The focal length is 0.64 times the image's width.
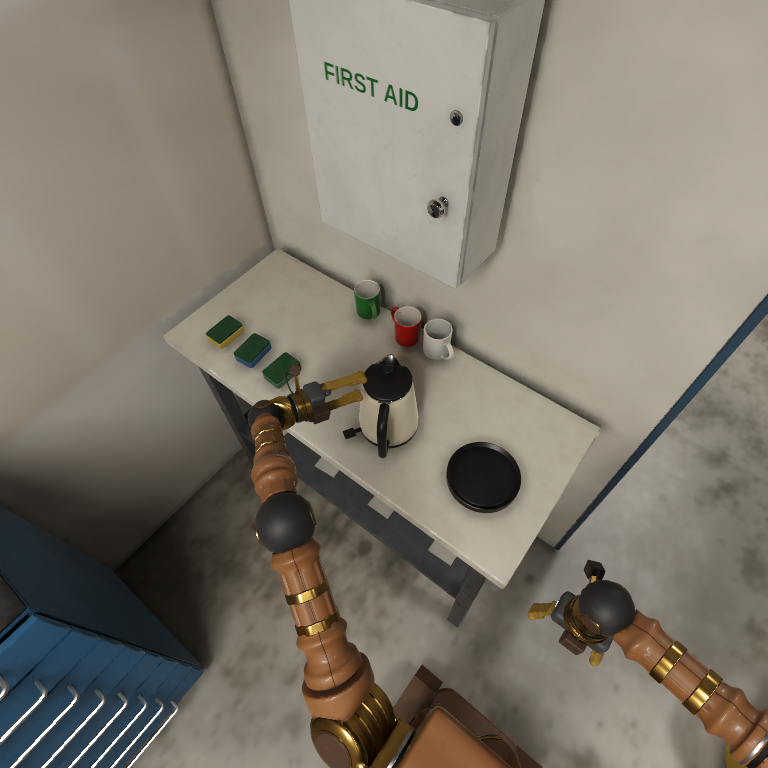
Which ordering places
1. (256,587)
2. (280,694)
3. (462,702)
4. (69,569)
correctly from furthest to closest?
(256,587) > (280,694) > (462,702) > (69,569)

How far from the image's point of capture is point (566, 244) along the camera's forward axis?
41.03 inches

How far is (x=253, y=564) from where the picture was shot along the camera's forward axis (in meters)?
2.03

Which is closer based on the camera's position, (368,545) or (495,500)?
(495,500)

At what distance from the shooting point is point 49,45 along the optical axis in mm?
1003

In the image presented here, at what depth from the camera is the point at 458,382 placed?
1420 millimetres

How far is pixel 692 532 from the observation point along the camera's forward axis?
206.2cm

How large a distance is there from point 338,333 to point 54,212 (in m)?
0.76

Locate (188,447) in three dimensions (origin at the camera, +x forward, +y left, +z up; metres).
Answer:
(2.011, 0.779, -0.253)

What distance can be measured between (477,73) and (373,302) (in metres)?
0.84

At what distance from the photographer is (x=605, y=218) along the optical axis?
95.0 cm

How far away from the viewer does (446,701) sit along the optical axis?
158.5 centimetres

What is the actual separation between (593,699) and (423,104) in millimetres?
1922

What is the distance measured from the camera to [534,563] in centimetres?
200.7

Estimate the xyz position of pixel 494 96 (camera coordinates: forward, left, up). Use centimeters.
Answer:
(72.4, -15.9, 41.3)

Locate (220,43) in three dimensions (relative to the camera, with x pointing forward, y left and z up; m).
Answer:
(1.282, 0.415, 0.865)

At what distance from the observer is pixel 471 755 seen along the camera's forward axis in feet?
2.26

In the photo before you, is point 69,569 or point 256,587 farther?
point 256,587

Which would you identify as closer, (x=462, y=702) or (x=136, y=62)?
(x=136, y=62)

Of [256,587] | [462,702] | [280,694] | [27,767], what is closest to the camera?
[27,767]

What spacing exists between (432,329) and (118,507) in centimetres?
133.4

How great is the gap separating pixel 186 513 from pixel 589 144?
200.8 centimetres

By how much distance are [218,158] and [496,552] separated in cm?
129.9
